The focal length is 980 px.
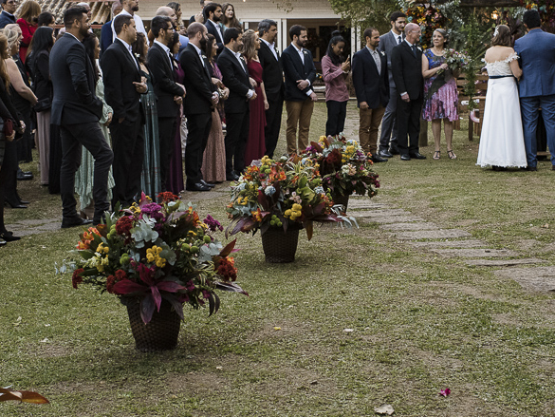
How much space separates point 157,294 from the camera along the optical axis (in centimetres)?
501

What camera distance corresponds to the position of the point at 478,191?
37.7 ft

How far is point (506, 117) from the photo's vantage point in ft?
43.9

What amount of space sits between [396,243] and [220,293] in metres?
2.18

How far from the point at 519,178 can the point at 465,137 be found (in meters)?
5.94

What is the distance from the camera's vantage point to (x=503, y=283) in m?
6.86

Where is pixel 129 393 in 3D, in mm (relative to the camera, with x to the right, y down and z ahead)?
(-723, 905, 4782)

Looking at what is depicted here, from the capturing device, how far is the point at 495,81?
13512 millimetres

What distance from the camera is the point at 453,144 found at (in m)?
16.6

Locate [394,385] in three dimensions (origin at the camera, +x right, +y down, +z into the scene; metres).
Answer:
(0.57, 0.87, 4.77)

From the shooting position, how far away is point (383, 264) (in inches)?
300

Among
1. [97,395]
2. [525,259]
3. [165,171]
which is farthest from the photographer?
[165,171]

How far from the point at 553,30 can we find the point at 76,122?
9.40 meters

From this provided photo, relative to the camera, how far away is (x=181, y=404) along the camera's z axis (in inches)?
181

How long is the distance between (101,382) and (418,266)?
10.6ft

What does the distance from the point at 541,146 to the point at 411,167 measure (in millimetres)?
2343

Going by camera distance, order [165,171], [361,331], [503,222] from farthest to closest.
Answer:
[165,171]
[503,222]
[361,331]

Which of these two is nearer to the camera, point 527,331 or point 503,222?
point 527,331

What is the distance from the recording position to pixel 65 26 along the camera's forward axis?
910 cm

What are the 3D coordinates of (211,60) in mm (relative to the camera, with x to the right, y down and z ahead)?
(-807, -1805, 12035)

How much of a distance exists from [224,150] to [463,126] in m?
8.99

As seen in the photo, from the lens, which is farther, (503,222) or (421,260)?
(503,222)

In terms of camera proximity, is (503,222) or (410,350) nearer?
(410,350)
